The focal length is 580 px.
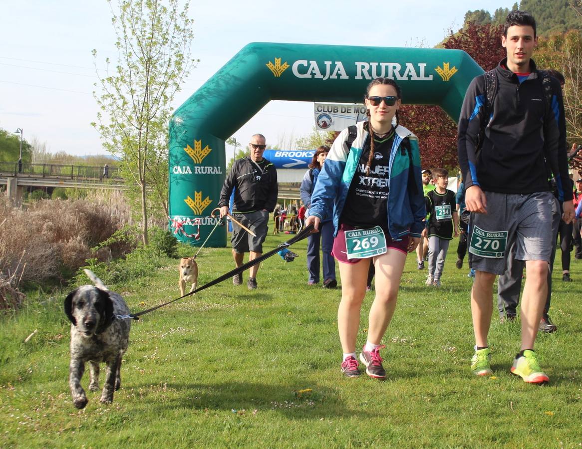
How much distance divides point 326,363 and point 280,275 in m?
5.91

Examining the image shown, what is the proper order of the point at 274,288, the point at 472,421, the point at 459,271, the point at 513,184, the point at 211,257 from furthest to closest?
1. the point at 211,257
2. the point at 459,271
3. the point at 274,288
4. the point at 513,184
5. the point at 472,421

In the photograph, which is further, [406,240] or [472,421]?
[406,240]

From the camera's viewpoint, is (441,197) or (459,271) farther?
(459,271)

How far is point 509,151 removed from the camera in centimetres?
433

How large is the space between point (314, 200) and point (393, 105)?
938 millimetres

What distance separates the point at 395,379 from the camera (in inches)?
175

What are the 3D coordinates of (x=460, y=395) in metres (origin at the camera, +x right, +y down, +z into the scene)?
(1.18, 1.20, 4.06)

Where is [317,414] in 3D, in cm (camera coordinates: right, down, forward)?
(17, 123, 374)

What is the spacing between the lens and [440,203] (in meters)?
9.96

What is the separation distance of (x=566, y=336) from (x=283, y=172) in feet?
70.8

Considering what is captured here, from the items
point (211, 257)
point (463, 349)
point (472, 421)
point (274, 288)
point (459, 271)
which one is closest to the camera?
point (472, 421)

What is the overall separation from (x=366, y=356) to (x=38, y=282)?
849cm

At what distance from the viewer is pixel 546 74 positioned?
4.41 m

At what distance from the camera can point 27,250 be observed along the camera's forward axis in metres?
11.1

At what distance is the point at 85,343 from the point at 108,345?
6.5 inches

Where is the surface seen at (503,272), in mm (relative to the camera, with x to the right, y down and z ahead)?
(1631, 370, 4461)

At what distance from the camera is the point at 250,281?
9.07 meters

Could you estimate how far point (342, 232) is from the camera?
455 cm

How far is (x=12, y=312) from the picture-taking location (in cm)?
779

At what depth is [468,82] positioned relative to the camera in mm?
14906

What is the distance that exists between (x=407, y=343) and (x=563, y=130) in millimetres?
2409

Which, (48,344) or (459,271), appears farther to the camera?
(459,271)
